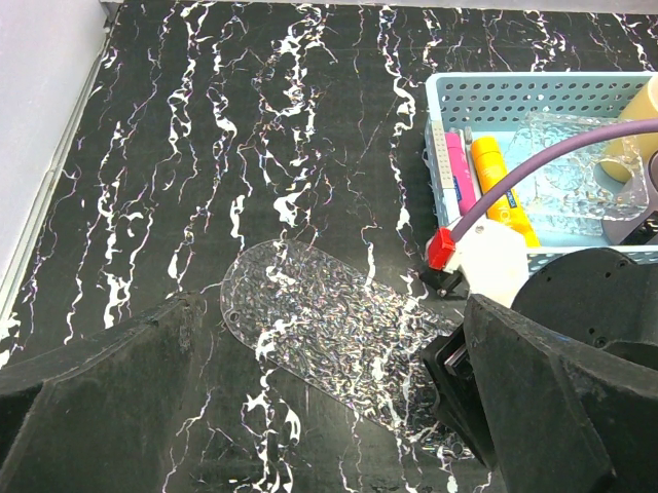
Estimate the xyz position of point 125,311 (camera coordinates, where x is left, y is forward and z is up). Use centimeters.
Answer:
(19.5, 42.8, -6.3)

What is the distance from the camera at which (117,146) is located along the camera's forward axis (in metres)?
0.520

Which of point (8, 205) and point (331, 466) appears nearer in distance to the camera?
point (331, 466)

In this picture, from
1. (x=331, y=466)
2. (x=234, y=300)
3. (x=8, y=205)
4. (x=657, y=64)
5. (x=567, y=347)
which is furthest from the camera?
(x=657, y=64)

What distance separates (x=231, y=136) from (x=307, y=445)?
0.349 meters

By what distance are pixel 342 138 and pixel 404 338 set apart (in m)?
0.247

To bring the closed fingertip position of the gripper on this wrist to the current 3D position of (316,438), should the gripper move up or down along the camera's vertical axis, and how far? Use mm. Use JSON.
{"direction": "down", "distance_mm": 144}

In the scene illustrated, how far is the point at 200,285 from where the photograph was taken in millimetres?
441

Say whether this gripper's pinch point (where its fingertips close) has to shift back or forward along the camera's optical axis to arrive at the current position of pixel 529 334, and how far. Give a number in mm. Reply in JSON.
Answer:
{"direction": "back", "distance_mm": 47}

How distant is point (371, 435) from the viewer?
37.7cm

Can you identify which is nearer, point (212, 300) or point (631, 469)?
point (631, 469)

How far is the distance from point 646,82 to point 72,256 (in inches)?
24.67

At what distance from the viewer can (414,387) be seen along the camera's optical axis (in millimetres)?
394

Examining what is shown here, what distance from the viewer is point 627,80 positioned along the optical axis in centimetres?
46.0

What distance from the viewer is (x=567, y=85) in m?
0.465

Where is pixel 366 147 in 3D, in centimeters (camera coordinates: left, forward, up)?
(-4.4, 51.9, 11.6)

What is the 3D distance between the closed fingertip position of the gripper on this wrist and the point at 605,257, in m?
0.117

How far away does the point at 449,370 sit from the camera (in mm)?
270

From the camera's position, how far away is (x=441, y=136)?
418mm

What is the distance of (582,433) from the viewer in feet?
0.254

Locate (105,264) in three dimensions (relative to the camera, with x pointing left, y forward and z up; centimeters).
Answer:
(22.6, 45.1, -1.8)

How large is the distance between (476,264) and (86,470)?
0.219 metres

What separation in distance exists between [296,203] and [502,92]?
0.251 m

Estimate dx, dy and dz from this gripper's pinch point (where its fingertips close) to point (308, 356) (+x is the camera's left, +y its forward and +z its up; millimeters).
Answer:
(19, 258, -82)

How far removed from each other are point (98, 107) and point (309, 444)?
18.26 inches

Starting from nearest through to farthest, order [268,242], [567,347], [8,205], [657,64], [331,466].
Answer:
[567,347]
[331,466]
[268,242]
[8,205]
[657,64]

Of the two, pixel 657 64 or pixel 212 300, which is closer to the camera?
pixel 212 300
